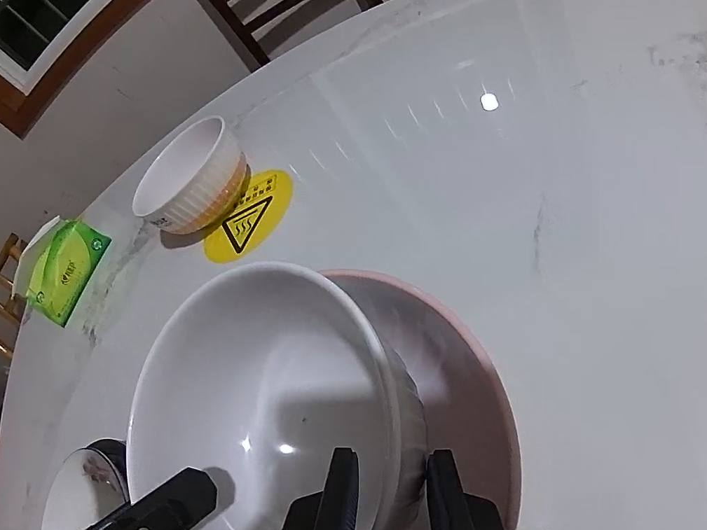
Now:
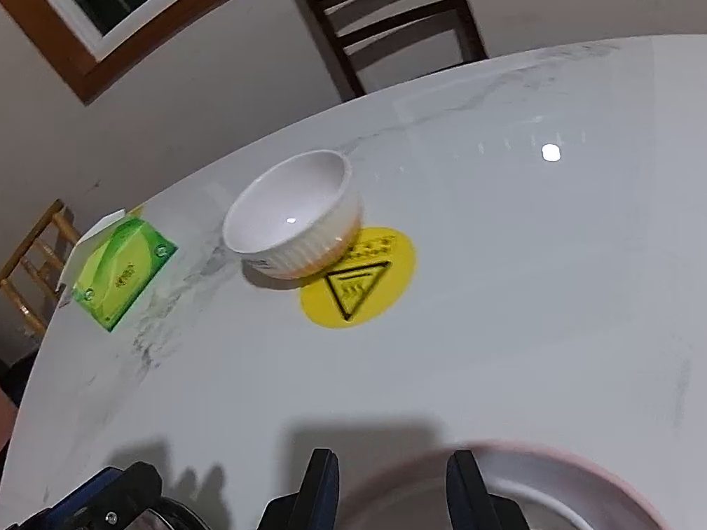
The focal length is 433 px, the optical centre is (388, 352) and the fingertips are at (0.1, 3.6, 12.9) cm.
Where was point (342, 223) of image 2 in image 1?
[224, 172]
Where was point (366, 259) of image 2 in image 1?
[253, 200]
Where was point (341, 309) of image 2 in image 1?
[234, 245]
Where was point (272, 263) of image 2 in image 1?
[170, 219]
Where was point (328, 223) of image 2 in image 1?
[210, 174]
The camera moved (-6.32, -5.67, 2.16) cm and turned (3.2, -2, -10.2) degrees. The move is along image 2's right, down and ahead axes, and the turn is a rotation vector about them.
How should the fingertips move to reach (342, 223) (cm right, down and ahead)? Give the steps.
Match in image 1: (224, 172)
Lens distortion: too large to triangulate
Depth ≈ 30.2 cm
Right of the camera ≈ -3.3 cm
Down from the camera ≈ -9.4 cm
From the fingertips = (right, down, depth) − fingertips = (-3.3, -9.4, 30.2) − (0.1, 3.6, 12.9) = (-3.4, -13.0, 17.3) cm
Between the fingers? no
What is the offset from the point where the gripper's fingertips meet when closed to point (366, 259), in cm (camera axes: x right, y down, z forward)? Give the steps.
Match in image 1: (253, 200)
Lens distortion: too large to triangulate
Depth ≈ 33.6 cm
Right of the camera ≈ -1.8 cm
Down from the camera ≈ -7.4 cm
From the fingertips = (right, down, depth) − fingertips = (-1.8, -7.4, 33.6) − (0.1, 3.6, 12.9) = (-1.9, -11.0, 20.7) cm
Between the fingers? no
